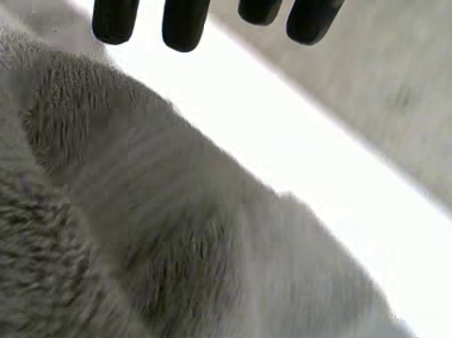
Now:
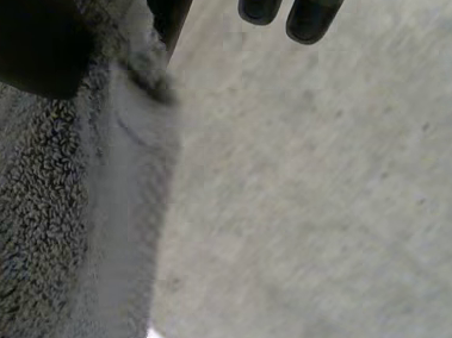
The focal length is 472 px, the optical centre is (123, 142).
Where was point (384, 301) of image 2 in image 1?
out of view
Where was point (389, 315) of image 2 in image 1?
out of view
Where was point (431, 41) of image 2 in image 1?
out of view
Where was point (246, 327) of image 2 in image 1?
out of view
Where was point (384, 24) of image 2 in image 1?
out of view
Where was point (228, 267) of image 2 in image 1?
out of view
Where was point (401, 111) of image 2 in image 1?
out of view
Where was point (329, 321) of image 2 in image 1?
out of view
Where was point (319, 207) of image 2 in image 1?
out of view
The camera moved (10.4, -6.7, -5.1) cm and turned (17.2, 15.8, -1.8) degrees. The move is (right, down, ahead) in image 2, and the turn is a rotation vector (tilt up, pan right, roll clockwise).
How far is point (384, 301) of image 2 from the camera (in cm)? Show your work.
Match in image 1: out of view, so can't triangulate
Depth ~ 57.6 cm
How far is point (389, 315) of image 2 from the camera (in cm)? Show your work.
Match in image 1: out of view, so can't triangulate
Depth ~ 57.2 cm
